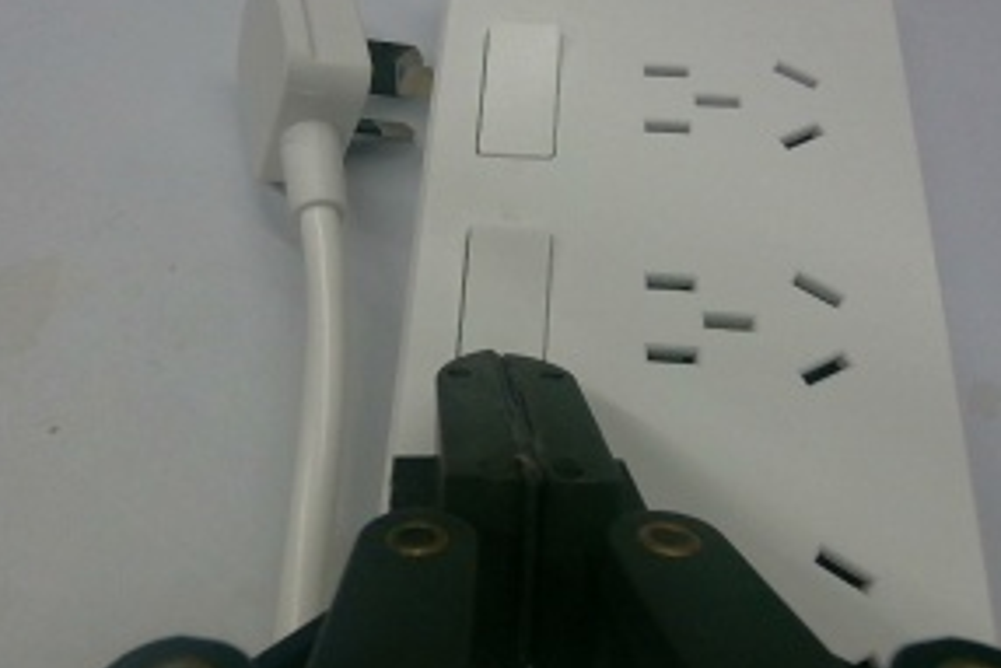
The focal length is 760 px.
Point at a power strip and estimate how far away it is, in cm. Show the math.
Pixel: (673, 243)
Opposite edges: (407, 309), (939, 309)
Size in the image = 939 − 407 = 532 px
True size ≈ 8.4 cm
Depth = focal length × true size ÷ size in the image = 760 × 8.4 ÷ 532 = 12.0 cm
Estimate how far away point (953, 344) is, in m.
0.142
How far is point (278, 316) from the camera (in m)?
0.152
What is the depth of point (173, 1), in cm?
18.5
